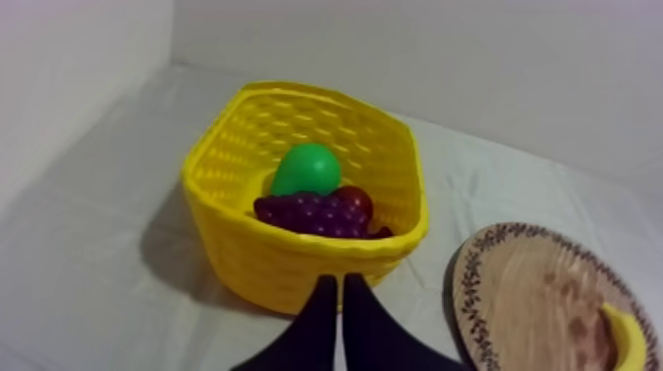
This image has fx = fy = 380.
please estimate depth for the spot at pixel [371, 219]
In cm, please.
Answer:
38.4 cm
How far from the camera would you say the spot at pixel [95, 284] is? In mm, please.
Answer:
283 mm
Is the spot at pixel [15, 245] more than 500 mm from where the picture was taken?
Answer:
no
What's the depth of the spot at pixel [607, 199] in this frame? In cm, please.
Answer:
59.6 cm
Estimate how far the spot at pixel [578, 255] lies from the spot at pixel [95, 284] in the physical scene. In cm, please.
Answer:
56.3 cm
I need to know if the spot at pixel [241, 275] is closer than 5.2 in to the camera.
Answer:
no
